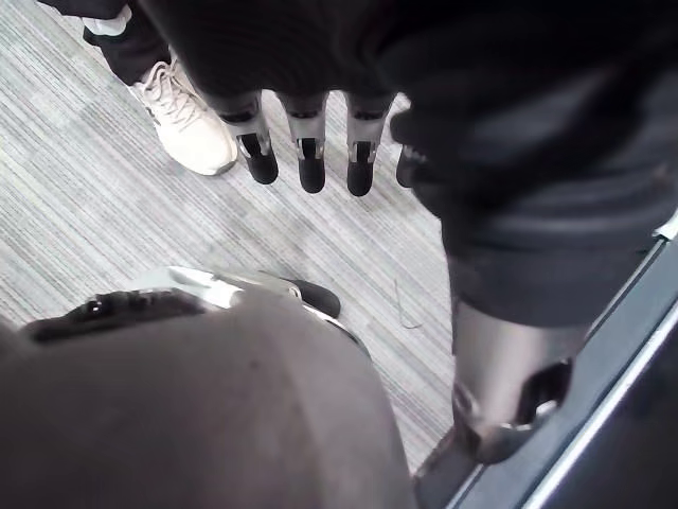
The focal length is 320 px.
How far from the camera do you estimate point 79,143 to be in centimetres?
57.2

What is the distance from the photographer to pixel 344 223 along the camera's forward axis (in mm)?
638

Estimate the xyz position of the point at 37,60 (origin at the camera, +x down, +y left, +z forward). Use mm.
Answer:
(-361, 555, 562)

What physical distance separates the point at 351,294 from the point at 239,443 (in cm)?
54.1

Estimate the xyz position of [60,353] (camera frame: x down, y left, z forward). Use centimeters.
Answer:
(2.6, 8.3, 9.2)

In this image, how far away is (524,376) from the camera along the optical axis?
0.283 feet

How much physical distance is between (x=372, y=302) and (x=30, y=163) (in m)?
0.658

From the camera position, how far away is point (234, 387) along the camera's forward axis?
101mm

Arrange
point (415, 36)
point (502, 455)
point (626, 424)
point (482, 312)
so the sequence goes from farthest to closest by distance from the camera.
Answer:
point (626, 424), point (502, 455), point (482, 312), point (415, 36)

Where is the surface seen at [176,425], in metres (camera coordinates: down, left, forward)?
(0.042, 0.045, 0.084)

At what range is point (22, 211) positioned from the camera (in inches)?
21.79

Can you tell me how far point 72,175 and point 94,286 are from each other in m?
0.201

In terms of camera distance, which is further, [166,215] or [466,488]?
[166,215]

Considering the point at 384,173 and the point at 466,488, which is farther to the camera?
the point at 384,173

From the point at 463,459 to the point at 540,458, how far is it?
12.0 centimetres

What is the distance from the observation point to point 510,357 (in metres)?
0.084

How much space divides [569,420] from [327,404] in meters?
0.599

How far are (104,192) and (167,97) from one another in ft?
0.683

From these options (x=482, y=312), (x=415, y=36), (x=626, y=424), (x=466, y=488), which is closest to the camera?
(x=415, y=36)

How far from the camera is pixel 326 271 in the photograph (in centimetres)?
62.5

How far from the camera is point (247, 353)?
0.113m

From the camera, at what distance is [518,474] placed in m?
0.514

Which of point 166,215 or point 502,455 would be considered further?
point 166,215
